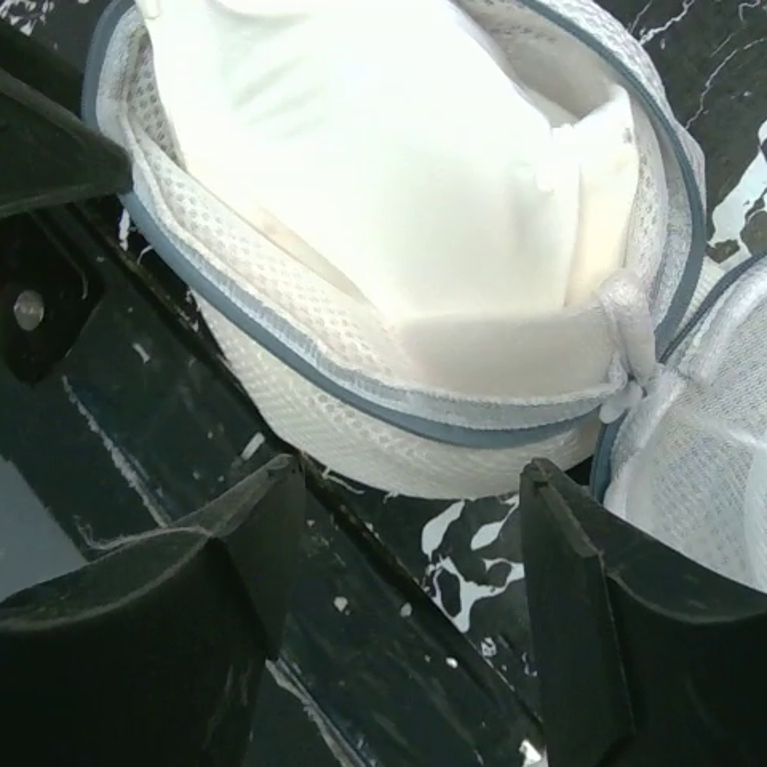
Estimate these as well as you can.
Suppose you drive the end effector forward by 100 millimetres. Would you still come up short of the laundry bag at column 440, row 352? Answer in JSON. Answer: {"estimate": false}
